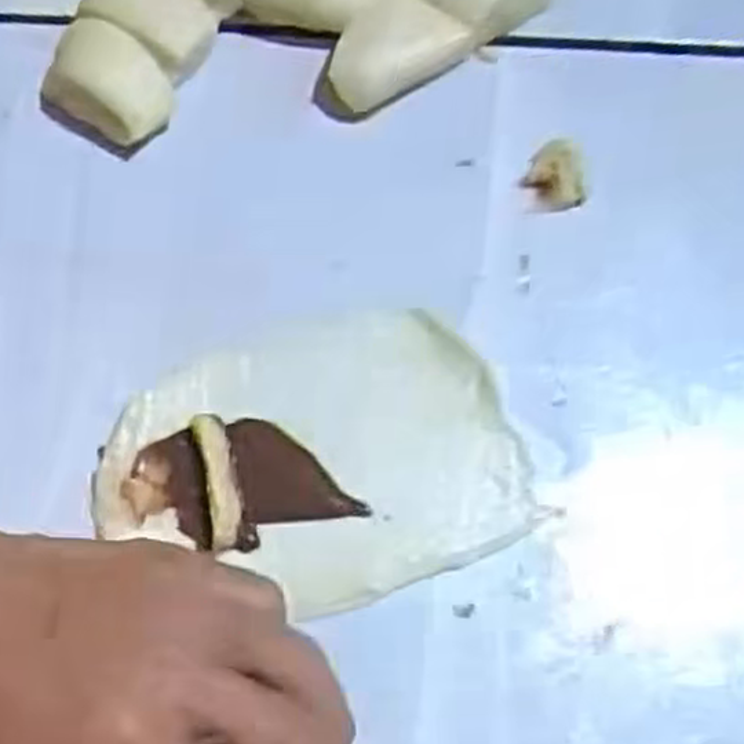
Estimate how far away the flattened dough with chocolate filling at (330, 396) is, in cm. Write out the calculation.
Edges: (98, 535), (500, 390)
True span: about 14.8 cm
Apparent span = sqrt((500 - 98)^2 + (535 - 390)^2) = 427 px
Focal length: about 1050 px
Distance = focal length * true span / apparent span = 1050 * 14.8 / 427 = 36.4 cm
